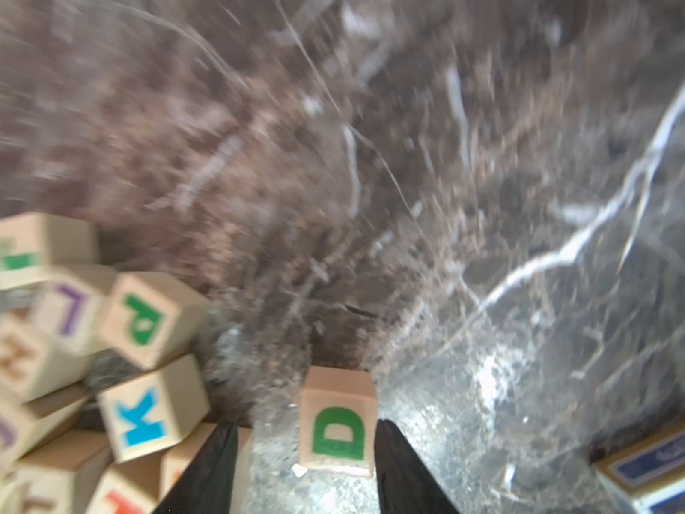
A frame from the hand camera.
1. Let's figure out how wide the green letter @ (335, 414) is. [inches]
0.8 inches
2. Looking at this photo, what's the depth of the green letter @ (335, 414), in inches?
4.4 inches
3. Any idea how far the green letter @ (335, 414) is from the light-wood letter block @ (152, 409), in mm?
77 millimetres
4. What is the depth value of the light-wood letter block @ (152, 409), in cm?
12.2 centimetres
